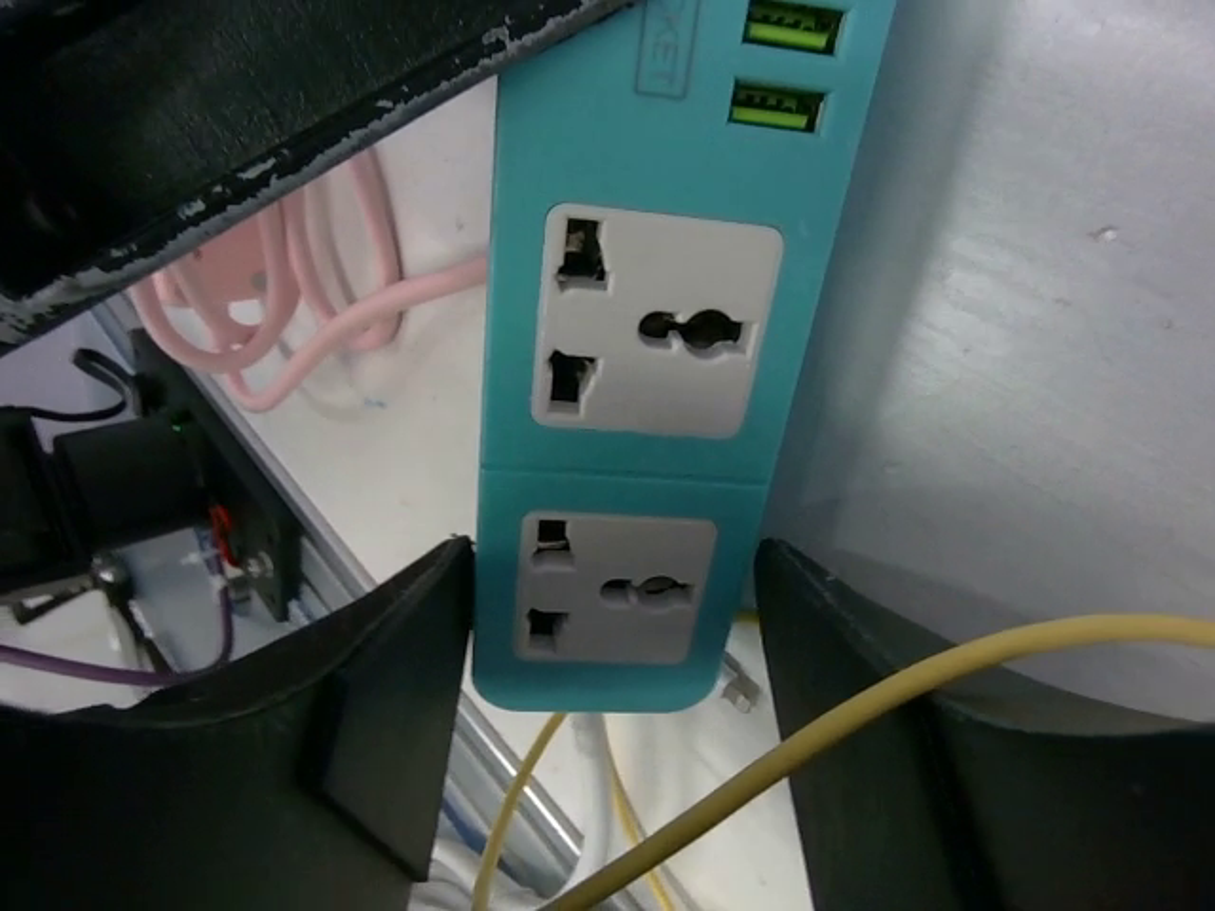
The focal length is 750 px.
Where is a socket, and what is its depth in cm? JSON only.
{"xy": [655, 302], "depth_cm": 10.9}
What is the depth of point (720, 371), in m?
0.12
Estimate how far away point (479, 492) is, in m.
0.12
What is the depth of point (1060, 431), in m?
0.11
